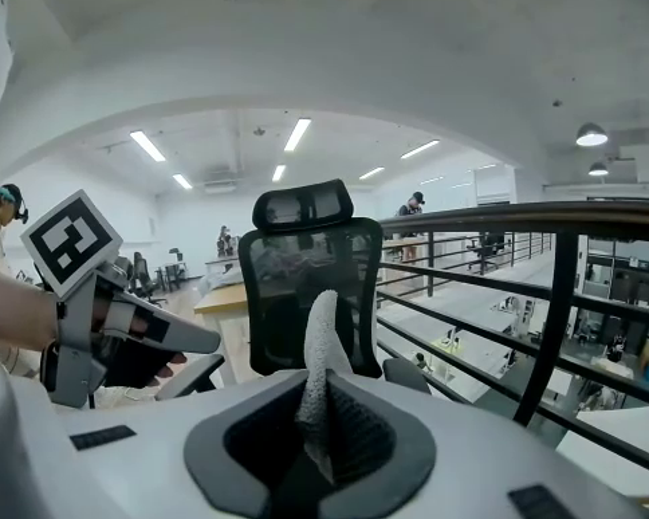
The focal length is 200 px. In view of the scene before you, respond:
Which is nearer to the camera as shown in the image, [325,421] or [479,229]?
[325,421]

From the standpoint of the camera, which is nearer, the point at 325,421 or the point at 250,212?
the point at 325,421

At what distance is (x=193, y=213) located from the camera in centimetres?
511.7

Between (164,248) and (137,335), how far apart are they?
665.7 cm

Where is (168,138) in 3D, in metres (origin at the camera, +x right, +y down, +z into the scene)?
(-2.970, -2.375, 2.990)

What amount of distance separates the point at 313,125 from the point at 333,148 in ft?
3.54

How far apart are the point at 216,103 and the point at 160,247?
17.865ft

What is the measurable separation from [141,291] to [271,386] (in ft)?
14.70

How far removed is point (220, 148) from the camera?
3812mm

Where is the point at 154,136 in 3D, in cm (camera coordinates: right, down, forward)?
(-310.4, -234.5, 275.5)

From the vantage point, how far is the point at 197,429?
0.143 ft

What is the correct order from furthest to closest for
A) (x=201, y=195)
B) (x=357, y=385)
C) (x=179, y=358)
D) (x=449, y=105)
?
(x=201, y=195)
(x=449, y=105)
(x=179, y=358)
(x=357, y=385)

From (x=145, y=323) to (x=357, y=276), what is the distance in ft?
1.91

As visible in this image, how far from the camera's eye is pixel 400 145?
171.74 inches

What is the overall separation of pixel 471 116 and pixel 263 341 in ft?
11.65

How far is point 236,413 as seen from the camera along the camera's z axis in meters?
0.06

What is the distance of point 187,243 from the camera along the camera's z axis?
5.13 m

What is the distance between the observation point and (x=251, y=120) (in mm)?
3133

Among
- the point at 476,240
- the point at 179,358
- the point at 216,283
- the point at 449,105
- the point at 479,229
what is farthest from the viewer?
the point at 476,240

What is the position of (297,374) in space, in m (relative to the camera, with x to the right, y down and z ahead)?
(-0.014, 0.059, 0.094)

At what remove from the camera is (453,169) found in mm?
4609

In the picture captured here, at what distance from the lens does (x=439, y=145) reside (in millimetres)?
4117

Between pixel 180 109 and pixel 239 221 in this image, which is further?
pixel 239 221
